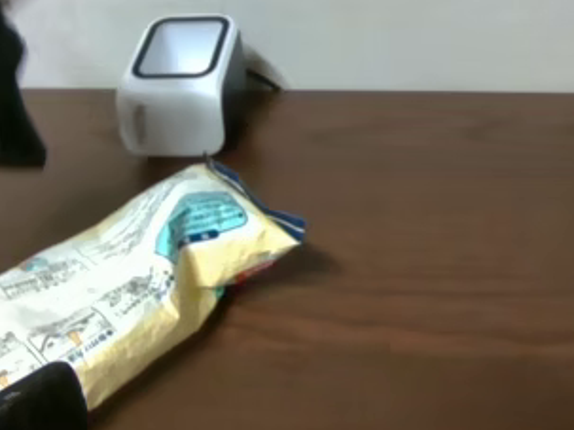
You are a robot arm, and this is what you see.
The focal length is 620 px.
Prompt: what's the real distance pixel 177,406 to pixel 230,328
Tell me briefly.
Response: Measured in 3D, the distance from pixel 177,406 to pixel 230,328 is 54 millimetres.

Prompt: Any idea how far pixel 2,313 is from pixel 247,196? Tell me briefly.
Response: The real-world distance between pixel 2,313 and pixel 247,196 is approximately 138 millimetres.

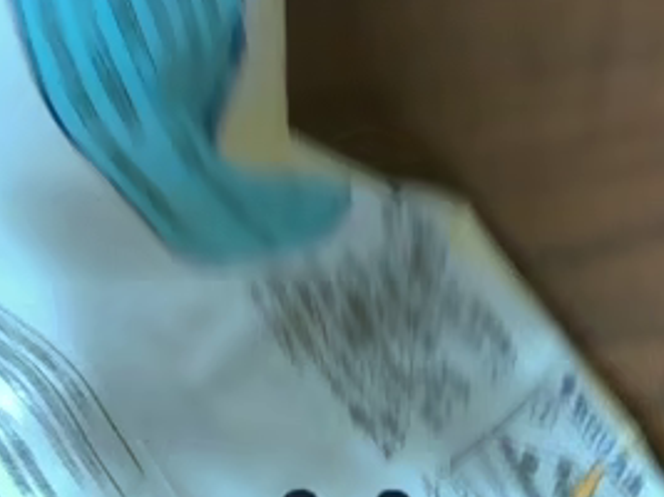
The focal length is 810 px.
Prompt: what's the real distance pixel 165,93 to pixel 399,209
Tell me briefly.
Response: Measured in 3D, the distance from pixel 165,93 to pixel 399,209 is 52 millimetres.

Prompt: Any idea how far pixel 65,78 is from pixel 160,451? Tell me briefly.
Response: The real-world distance between pixel 65,78 and pixel 160,451 is approximately 75 millimetres.

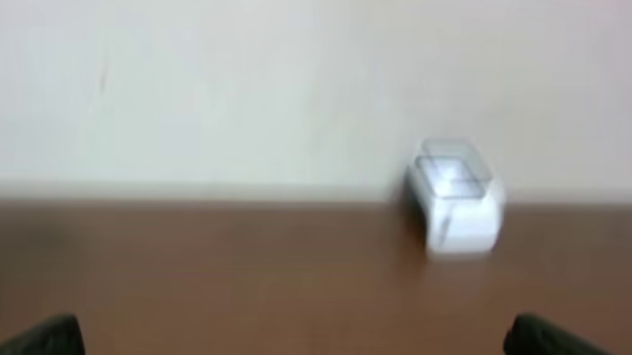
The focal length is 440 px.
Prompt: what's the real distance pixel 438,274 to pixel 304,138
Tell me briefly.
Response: Measured in 3D, the distance from pixel 438,274 to pixel 304,138 is 248 millimetres.

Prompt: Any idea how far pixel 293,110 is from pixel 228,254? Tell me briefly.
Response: The real-world distance between pixel 293,110 and pixel 228,254 is approximately 212 millimetres.

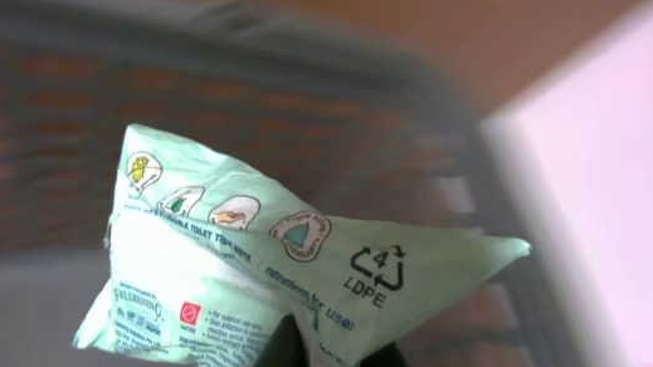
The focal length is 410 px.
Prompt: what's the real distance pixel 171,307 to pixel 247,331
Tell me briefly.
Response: Measured in 3D, the distance from pixel 171,307 to pixel 247,331 is 22 millimetres.

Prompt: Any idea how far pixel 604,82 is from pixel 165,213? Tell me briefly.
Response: The real-world distance between pixel 604,82 and pixel 165,213 is approximately 536 millimetres.

